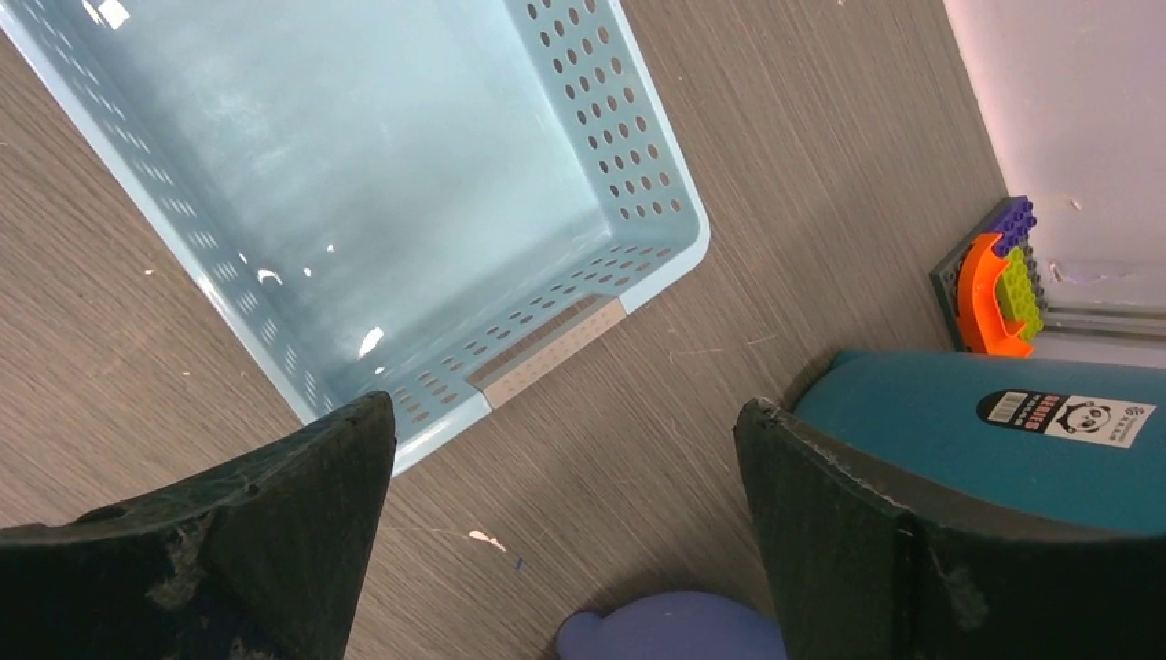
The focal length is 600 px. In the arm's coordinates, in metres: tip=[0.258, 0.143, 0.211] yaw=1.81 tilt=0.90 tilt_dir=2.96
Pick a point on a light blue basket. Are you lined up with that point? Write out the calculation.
Light blue basket: pixel (399, 168)
Going straight down, the gripper lands at: (404, 347)
Gap right in the image ≈ -0.002 m
Gap up in the image ≈ 0.095 m
Image right, in the arm's axes = (cos(yaw), sin(yaw)) = (cos(1.81), sin(1.81)) = (-0.237, 0.972)
Image up, in the arm's axes = (-sin(yaw), cos(yaw)) = (-0.972, -0.237)
Move = gap right × image right + gap up × image up = -0.002 × (-0.237, 0.972) + 0.095 × (-0.972, -0.237) = (-0.092, -0.024) m
New position = tip + move = (0.258, 0.143) + (-0.092, -0.024) = (0.166, 0.119) m
Length of the move = √((-0.092)² + (-0.024)²) = 0.095 m
Lined up (within 0.02 m)? 0.095 ≥ 0.02, so no
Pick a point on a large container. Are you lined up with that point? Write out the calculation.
Large container: pixel (1034, 433)
Going straight down, the gripper lands at: (404, 347)
Gap right in the image ≈ 0.271 m
Gap up in the image ≈ -0.041 m
Image right, in the arm's axes = (cos(yaw), sin(yaw)) = (cos(1.81), sin(1.81)) = (-0.237, 0.972)
Image up, in the arm's axes = (-sin(yaw), cos(yaw)) = (-0.972, -0.237)
Move = gap right × image right + gap up × image up = 0.271 × (-0.237, 0.972) + (-0.041) × (-0.972, -0.237) = (-0.024, 0.273) m
New position = tip + move = (0.258, 0.143) + (-0.024, 0.273) = (0.234, 0.416) m
Length of the move = √((-0.024)² + 0.273²) = 0.274 m
Lined up (within 0.02 m)? 0.274 ≥ 0.02, so no
